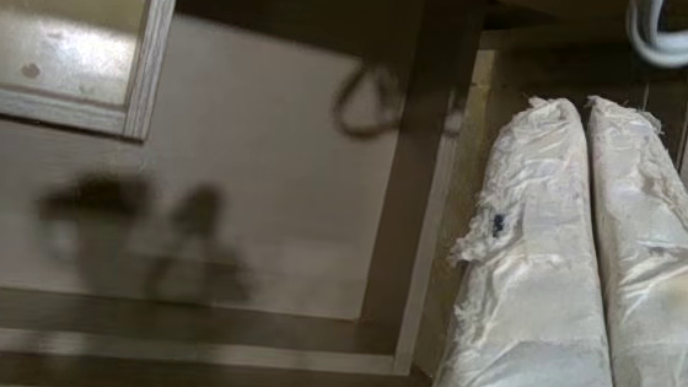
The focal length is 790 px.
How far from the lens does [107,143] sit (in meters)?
0.735

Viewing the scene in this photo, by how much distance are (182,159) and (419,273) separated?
0.235 metres

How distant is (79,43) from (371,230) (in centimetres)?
30.6

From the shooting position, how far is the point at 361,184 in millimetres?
794

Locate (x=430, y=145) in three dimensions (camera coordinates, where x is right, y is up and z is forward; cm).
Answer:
(7.9, 4.3, 71.8)

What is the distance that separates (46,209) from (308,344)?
248 millimetres

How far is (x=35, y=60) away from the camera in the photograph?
0.716m

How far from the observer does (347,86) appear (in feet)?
2.549

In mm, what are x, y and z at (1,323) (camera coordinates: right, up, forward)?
(-254, -99, 676)

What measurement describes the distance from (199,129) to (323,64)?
0.127m

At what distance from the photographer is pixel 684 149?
1.738 ft

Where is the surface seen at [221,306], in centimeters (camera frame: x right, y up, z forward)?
(-10.9, -10.5, 78.2)

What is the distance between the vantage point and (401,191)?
2.510 ft

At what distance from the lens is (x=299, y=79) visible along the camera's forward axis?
2.517 ft

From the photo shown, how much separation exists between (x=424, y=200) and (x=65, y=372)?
305 mm

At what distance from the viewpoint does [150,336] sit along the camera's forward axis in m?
0.705

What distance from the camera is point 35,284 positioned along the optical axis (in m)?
0.742

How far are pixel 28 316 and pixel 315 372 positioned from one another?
0.227m
